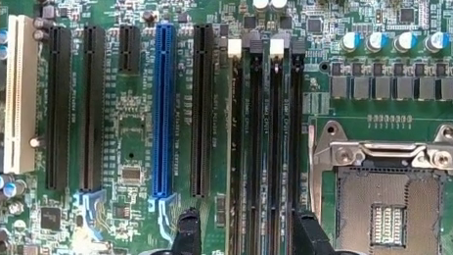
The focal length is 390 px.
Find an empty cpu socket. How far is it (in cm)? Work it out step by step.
Position in the image: (387, 207)
Opposite edges: (341, 219), (437, 220)
Size in pixels = sqrt((437 - 341)^2 + (220 - 219)^2) = 96 px
Physical size ≈ 4.6 cm
Distance = focal length * physical size / size in pixels = 390 * 4.6 / 96 = 18.7 cm
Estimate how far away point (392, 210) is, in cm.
19.2
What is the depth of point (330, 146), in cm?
19.5
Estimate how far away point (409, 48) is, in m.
0.18
